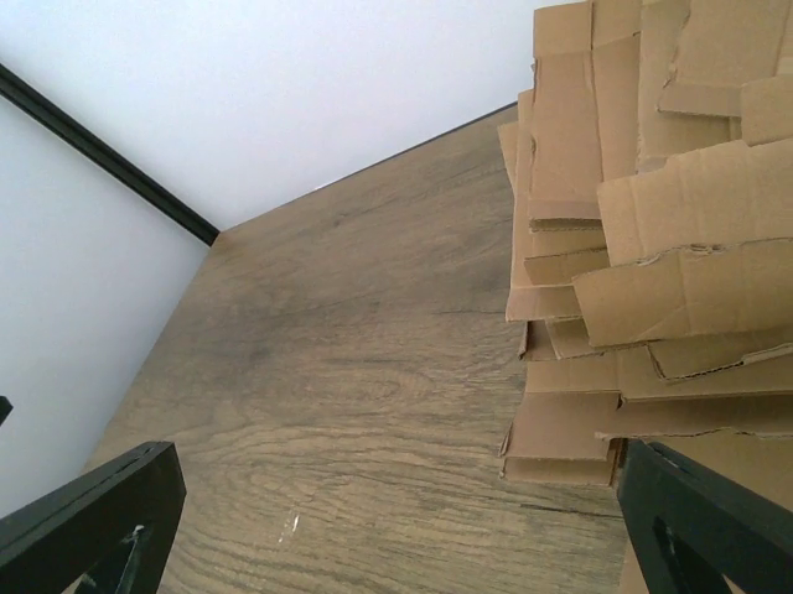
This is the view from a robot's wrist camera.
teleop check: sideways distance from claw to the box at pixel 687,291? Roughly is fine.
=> right by 13 cm
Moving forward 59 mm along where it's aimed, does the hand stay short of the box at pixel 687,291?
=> yes
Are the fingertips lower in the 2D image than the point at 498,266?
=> yes
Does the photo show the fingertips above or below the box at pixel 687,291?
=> below
